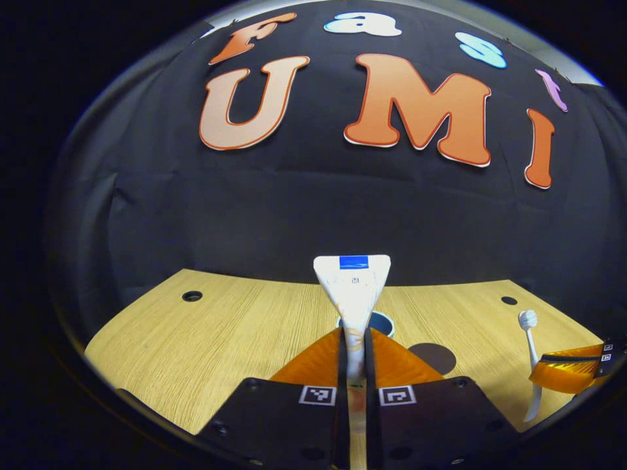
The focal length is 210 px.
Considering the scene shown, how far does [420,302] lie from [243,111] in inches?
29.02

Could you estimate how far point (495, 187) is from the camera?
0.383 metres

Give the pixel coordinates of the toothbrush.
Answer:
(528, 339)

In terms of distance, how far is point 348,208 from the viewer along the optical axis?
19.00 inches

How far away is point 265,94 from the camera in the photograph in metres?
0.416

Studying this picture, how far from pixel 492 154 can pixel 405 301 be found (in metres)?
0.517

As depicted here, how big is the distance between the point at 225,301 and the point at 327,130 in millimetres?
529

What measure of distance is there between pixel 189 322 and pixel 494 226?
32.87 inches

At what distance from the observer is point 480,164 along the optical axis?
0.377 m

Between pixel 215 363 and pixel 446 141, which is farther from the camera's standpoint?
pixel 446 141

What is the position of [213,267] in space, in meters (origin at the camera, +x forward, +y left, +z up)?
(0.601, 0.321, -0.113)

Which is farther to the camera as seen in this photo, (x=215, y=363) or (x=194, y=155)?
(x=194, y=155)

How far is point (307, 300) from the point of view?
50.4cm

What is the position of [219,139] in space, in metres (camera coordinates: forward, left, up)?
(0.471, 0.266, 0.288)

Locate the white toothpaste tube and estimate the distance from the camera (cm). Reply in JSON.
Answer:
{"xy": [353, 288], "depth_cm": 13.4}

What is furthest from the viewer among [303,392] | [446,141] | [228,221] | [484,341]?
[228,221]

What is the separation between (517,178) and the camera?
1.150 feet

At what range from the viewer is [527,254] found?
416 millimetres

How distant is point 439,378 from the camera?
0.193 feet
